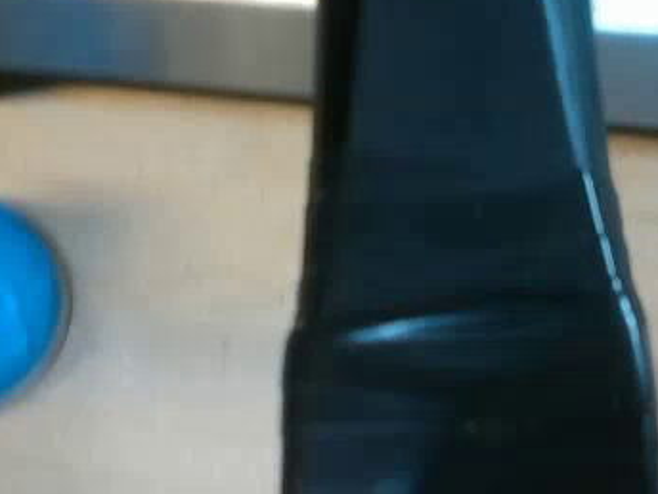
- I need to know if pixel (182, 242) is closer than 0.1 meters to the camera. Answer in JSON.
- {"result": false}
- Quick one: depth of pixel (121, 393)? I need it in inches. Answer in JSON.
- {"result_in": 10.2}
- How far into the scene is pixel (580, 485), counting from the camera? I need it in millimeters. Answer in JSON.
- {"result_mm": 75}
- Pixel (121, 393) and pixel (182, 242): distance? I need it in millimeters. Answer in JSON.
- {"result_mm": 36}
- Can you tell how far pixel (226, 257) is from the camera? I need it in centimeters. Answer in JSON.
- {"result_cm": 26.5}
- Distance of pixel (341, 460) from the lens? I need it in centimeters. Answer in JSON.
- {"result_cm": 7.7}
